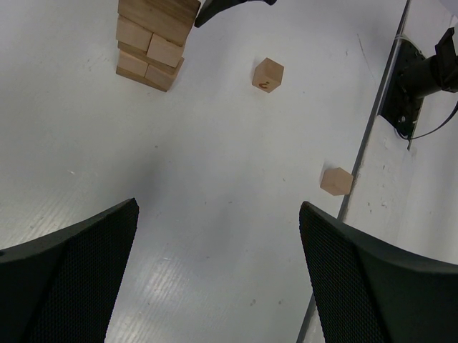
If tape were laid horizontally from the left edge of the picture, which would it reach only using more tape, the block at (268, 76) or the plain cube at (127, 62)? -> The block.
Rotate the picture so its right edge becomes the top. Is the block at (268, 76) now above or below the small cube at (162, 50)? -> Above.
